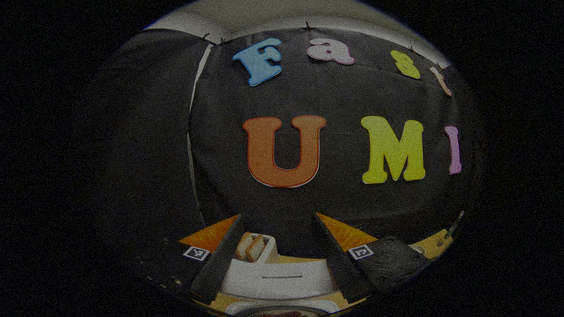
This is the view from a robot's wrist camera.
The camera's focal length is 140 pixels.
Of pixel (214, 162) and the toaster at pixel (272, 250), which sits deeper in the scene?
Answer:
pixel (214, 162)
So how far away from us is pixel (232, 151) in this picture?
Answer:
about 56.3 centimetres
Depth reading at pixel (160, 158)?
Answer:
about 41.4 centimetres
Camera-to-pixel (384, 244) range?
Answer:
about 6.1 centimetres
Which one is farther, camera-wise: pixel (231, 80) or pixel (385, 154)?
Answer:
pixel (231, 80)
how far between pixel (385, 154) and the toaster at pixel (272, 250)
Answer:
about 58.3 centimetres
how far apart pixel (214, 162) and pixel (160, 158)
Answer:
about 25.2 centimetres
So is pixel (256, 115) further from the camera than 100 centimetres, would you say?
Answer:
nope
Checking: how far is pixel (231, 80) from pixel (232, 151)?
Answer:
about 40.3 centimetres
